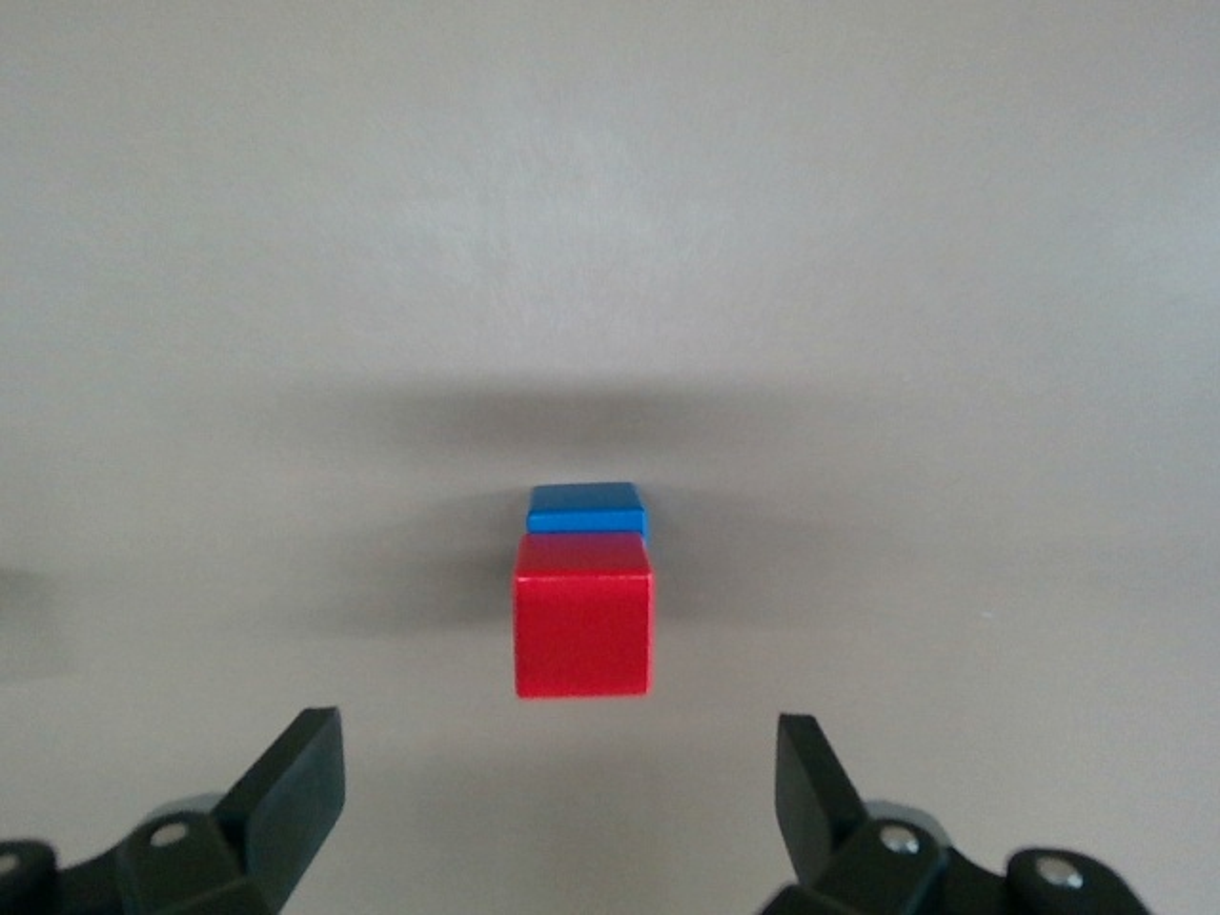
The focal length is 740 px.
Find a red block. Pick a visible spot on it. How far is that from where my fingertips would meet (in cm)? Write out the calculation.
Where the fingertips would meet: pixel (566, 729), depth ≈ 16.4 cm
Red block: pixel (582, 614), depth ≈ 25.9 cm
Ahead = object depth − fingertip depth = 25.9 − 16.4 = 9.5 cm
Right of the fingertips ≈ -0.1 cm
Down from the fingertips ≈ -0.6 cm
Straight-line distance = √(ahead² + right² + down²) = √(9.5² + (-0.1)² + (-0.6)²) = 9.5 cm
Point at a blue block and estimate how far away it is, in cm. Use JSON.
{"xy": [586, 509], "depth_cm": 30.6}
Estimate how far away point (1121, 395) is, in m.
0.359
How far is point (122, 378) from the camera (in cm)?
32.4
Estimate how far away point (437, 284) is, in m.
0.326
